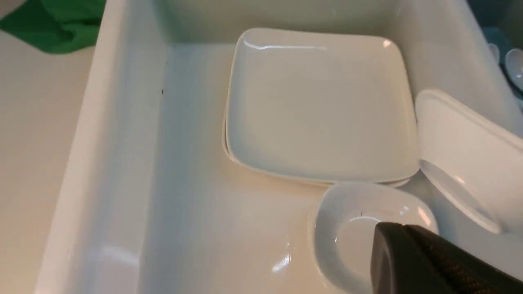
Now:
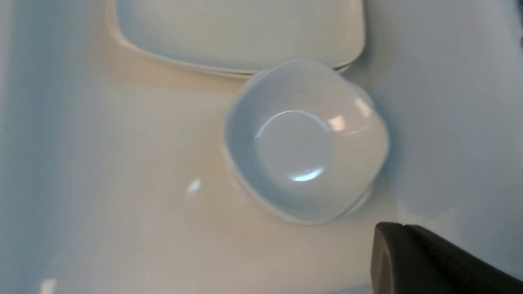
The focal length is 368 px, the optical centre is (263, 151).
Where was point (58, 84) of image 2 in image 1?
[193, 183]
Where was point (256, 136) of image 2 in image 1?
[336, 232]
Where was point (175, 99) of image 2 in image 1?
[273, 197]
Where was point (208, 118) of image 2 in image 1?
[297, 213]
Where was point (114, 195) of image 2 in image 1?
[225, 270]
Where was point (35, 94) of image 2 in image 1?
[178, 189]
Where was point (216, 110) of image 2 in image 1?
[304, 208]
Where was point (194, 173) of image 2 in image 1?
[285, 258]
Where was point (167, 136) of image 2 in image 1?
[266, 226]
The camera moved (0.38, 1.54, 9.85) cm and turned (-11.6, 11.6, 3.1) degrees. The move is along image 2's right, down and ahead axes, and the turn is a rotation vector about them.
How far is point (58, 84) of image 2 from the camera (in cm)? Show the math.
In image 1: (193, 183)
Lens distortion: small
Corrected for the turn = (193, 183) rotated by (11.6, -11.6, -3.1) degrees = (111, 114)
Shift in x = 111 - 58 = 53 px
Pixels from centre = 111 - 263 = -152 px
Depth = (focal length × move right - pixels from centre × move ahead) / shift = (368 × 0.38 - (-152) × 9.85) / 53 = (139.84 - (-1497.2)) / 53 = 1637.04 / 53 = 30.9 cm
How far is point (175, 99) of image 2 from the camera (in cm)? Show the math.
In image 1: (273, 197)
Lens distortion: small
Corrected for the turn = (273, 197) rotated by (11.6, -11.6, -3.1) degrees = (198, 124)
Shift in y = 124 - 99 = 25 px
Pixels from centre = 124 - 151 = -27 px
Depth = (focal length × move down - pixels from centre × move ahead) / shift = (368 × 1.54 - (-27) × 9.85) / 25 = (566.72 - (-265.95)) / 25 = 832.67 / 25 = 33.3 cm
